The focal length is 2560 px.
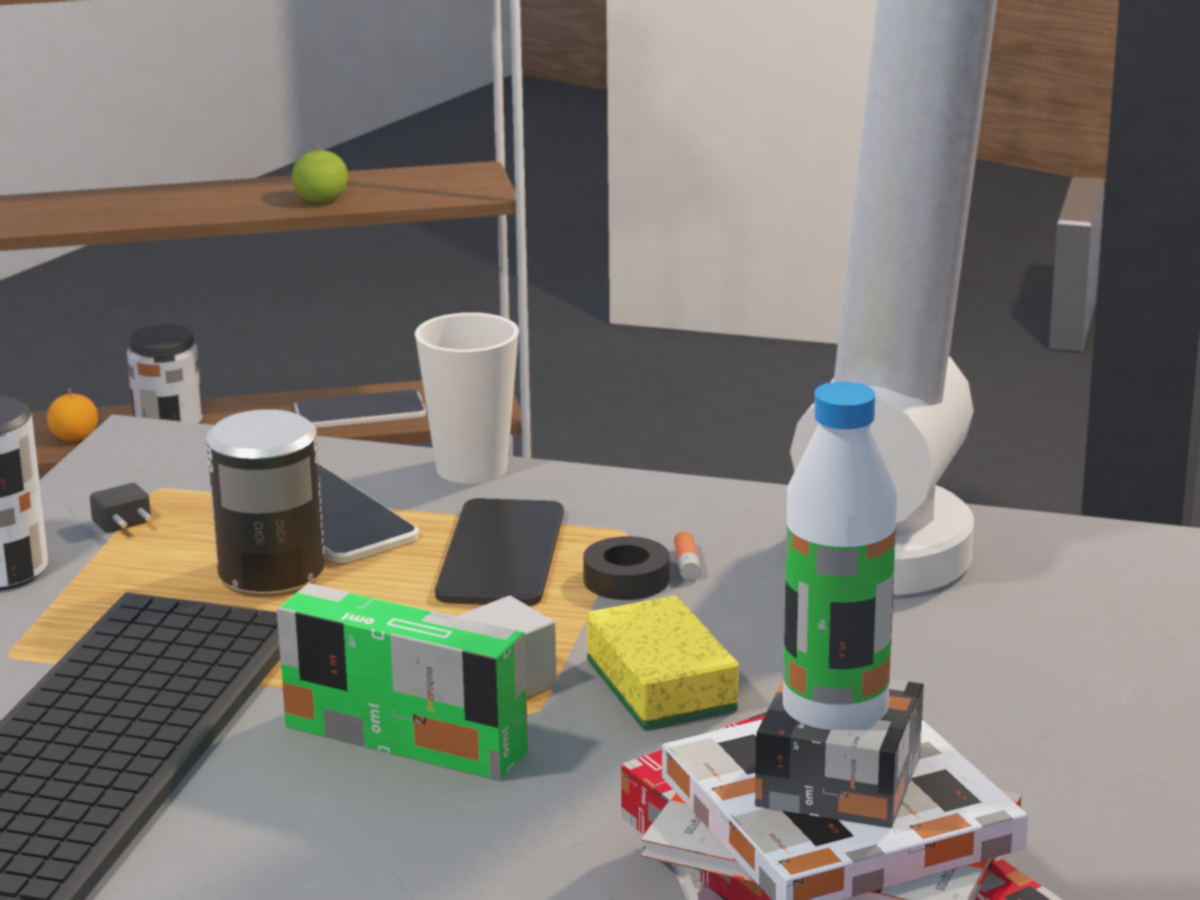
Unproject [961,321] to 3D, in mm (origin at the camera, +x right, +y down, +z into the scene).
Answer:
(616, -219, 4361)

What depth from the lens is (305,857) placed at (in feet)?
4.786

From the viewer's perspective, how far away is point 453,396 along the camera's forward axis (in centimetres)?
187.6

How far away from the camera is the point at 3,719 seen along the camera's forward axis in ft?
5.169

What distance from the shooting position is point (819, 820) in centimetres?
132.4

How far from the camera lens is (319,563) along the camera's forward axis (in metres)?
1.765

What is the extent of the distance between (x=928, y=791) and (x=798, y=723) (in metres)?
0.084

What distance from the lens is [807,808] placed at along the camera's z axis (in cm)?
132.6

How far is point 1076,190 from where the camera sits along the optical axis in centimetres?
428.1

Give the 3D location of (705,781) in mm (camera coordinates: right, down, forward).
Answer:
(56, 176, 1360)

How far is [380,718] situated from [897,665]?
34.1 cm

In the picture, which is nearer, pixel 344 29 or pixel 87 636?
pixel 87 636

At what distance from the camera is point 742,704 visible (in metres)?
1.610

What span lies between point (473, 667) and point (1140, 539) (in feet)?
1.824

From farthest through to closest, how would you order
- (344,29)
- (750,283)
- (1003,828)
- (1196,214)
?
(344,29) → (750,283) → (1196,214) → (1003,828)

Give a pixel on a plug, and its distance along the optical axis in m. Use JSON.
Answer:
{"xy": [120, 507], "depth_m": 1.838}

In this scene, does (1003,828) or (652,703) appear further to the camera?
(652,703)

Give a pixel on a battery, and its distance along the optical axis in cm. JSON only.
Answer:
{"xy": [687, 556], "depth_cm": 176.7}

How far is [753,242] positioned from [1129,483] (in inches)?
58.68
